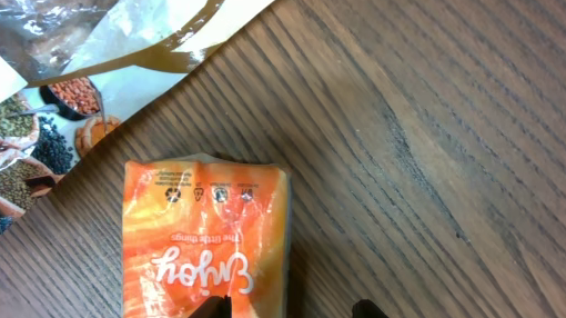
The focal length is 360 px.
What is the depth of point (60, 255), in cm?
13.9
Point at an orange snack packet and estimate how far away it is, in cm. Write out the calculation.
Location: (205, 204)
Endpoints: (123, 265), (286, 272)
Apparent span = √((286 − 123)² + (272 − 265)²) = 163 px
Physical span ≈ 5.1 cm
Distance from the camera = focal length × physical span / apparent span = 360 × 5.1 / 163 = 11.3 cm
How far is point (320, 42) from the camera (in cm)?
13.1
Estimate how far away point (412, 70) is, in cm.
13.0
